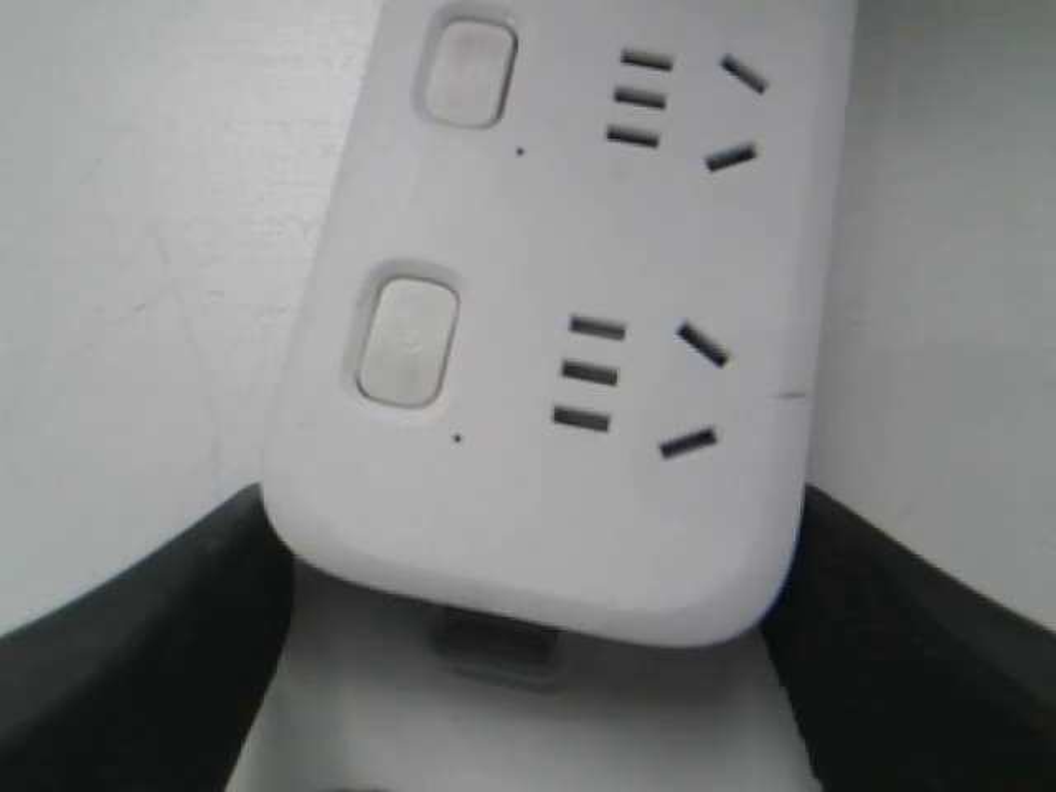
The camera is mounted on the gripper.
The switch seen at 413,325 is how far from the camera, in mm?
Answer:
97 mm
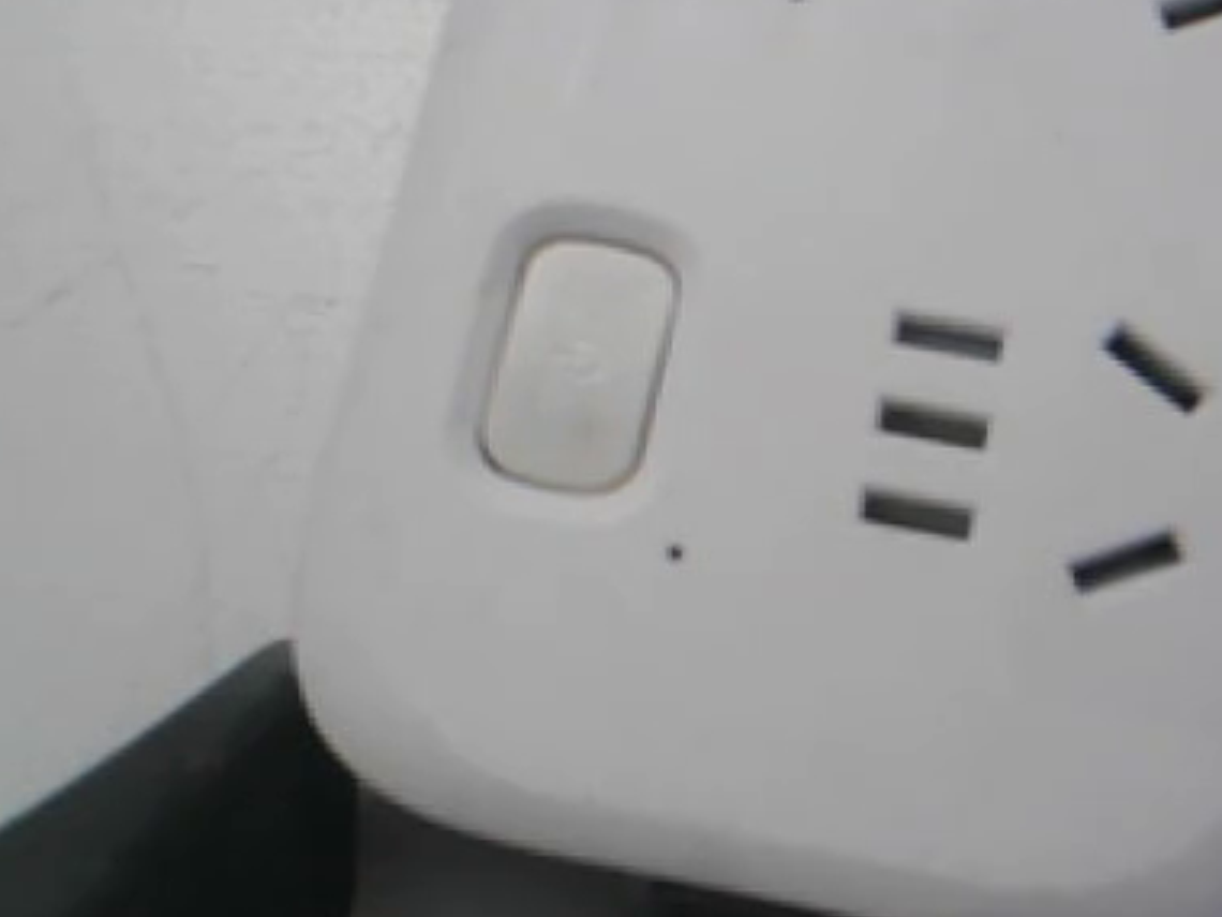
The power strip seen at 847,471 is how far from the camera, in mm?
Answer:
94 mm
